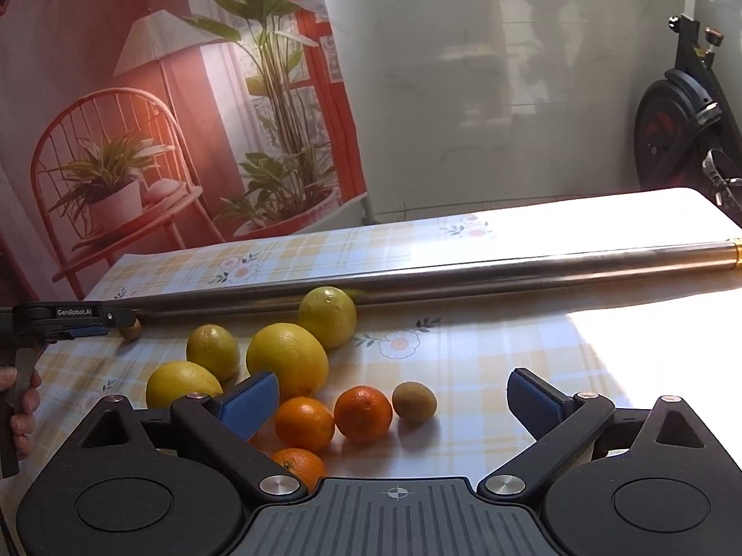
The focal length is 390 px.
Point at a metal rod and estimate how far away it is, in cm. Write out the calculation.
Pixel: (492, 277)
Opposite edges: (465, 263), (468, 296)
Apparent size = √((468 - 465)² + (296 - 263)²) = 33 px
Real size ≈ 2.7 cm
Depth = focal length · real size / apparent size = 390 · 2.7 / 33 = 31.9 cm
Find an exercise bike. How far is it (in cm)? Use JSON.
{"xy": [688, 142], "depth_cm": 74.9}
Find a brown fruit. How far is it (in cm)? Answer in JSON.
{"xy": [415, 402], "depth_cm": 22.5}
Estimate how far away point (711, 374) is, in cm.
20.0
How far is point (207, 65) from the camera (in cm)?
75.1
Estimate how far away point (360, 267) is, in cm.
38.5
